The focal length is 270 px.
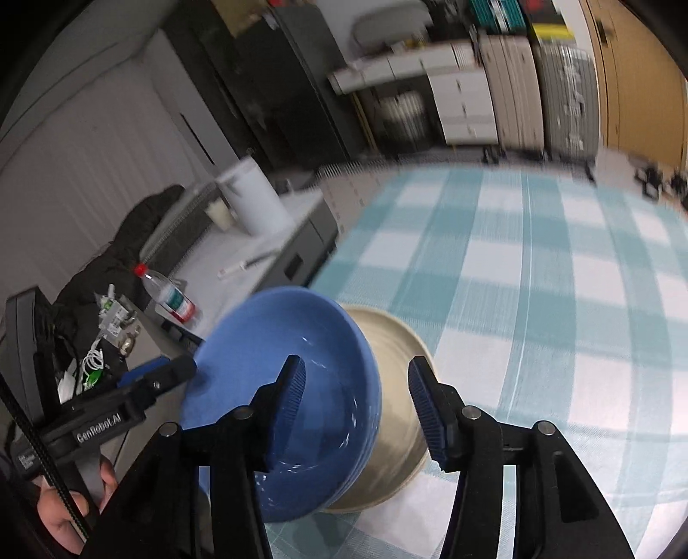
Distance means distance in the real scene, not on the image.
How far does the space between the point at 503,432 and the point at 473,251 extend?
0.29m

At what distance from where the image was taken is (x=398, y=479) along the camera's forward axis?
16.5 cm

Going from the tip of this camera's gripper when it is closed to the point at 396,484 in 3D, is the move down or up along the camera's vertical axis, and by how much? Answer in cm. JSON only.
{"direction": "down", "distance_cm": 10.2}

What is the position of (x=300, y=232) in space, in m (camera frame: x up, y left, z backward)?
(0.189, 0.157, -0.730)

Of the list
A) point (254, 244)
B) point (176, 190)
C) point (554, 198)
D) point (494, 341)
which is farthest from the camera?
point (176, 190)

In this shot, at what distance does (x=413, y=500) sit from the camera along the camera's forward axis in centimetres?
17.0

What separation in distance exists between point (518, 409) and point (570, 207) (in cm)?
33.0

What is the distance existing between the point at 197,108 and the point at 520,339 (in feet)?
10.20

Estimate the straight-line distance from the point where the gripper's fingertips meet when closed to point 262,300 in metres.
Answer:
0.11

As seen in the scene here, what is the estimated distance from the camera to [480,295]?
27.4 cm

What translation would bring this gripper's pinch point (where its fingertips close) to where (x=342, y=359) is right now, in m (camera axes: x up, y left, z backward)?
(-0.007, 0.011, -0.054)

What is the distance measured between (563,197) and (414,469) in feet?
1.47

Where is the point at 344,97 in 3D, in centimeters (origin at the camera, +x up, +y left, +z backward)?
(148.7, 8.4, -153.9)

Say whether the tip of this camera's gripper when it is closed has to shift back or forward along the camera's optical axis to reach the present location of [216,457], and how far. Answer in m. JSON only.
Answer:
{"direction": "back", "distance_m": 0.075}

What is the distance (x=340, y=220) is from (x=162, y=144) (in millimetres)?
2629

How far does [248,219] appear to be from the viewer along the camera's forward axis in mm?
726

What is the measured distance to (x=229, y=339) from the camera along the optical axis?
0.680ft

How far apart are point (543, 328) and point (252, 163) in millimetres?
776

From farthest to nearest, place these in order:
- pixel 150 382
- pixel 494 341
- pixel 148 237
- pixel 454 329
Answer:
pixel 148 237 > pixel 454 329 > pixel 494 341 > pixel 150 382

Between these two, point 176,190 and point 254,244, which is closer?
point 254,244

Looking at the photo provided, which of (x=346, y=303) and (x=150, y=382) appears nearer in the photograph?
(x=150, y=382)

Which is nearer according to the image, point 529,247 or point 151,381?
point 151,381

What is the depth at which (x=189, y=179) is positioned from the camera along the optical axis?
2.48m

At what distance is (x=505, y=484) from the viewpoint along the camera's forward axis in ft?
0.49

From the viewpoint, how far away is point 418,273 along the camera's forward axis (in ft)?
1.07

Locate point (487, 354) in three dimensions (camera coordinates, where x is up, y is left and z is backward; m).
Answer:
(-0.055, -0.128, -0.230)

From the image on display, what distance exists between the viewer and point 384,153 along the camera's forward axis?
1.73 m
